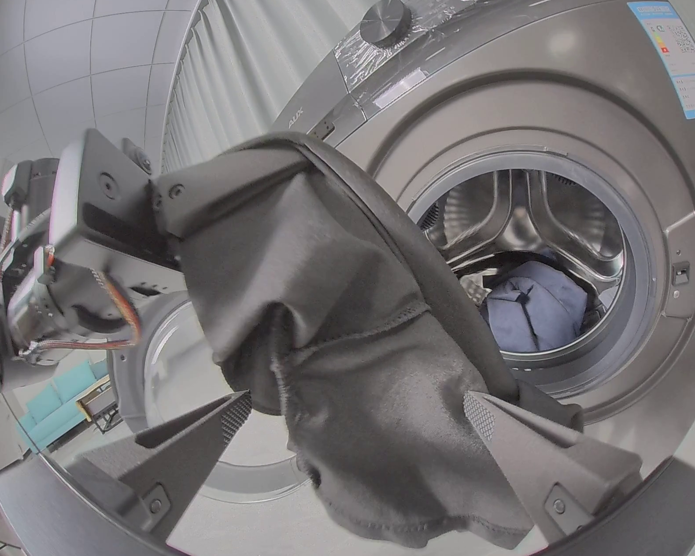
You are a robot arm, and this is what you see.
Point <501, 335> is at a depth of 39.0 cm.
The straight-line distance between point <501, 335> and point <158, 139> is 403.6 cm.
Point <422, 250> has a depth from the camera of 9.5 cm.
